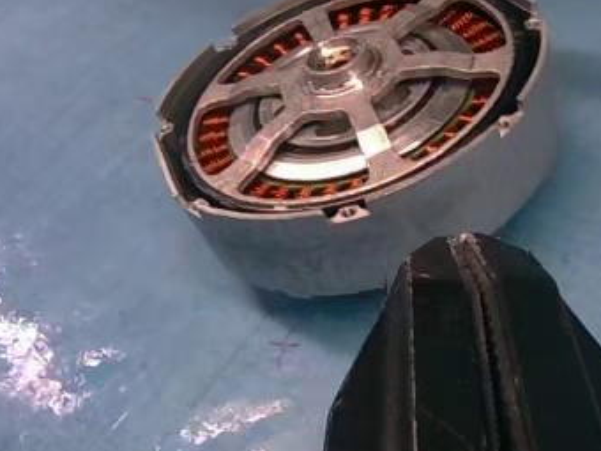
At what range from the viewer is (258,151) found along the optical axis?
0.159 metres

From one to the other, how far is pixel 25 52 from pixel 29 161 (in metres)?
0.095

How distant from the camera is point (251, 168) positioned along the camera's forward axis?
156mm

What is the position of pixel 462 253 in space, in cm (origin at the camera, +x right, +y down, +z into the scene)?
(2.1, 0.4, 9.1)

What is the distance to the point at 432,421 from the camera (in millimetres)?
63

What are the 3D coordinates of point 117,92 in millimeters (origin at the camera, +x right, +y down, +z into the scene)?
(-69, -51, 272)

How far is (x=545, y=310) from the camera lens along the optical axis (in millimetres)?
76

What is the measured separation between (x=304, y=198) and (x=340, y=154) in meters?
0.014

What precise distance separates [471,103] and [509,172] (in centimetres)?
1.9

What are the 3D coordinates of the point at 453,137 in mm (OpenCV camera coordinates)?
(31, -18, 140)

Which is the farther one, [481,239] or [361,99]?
[361,99]

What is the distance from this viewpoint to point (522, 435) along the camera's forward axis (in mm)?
62

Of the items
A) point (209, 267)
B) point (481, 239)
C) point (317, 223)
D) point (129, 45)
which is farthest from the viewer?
point (129, 45)

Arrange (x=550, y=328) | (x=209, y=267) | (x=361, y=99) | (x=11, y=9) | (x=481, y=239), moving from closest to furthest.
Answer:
1. (x=550, y=328)
2. (x=481, y=239)
3. (x=361, y=99)
4. (x=209, y=267)
5. (x=11, y=9)

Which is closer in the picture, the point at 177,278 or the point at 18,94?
the point at 177,278

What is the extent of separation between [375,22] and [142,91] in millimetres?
116

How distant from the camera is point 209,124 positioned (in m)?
0.177

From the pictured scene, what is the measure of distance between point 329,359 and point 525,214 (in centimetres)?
5.6

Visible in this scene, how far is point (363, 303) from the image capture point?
161mm

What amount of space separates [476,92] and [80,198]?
0.453 ft

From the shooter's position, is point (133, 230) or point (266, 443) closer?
point (266, 443)

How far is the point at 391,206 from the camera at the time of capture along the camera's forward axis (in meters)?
0.132

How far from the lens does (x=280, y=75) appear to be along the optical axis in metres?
0.179
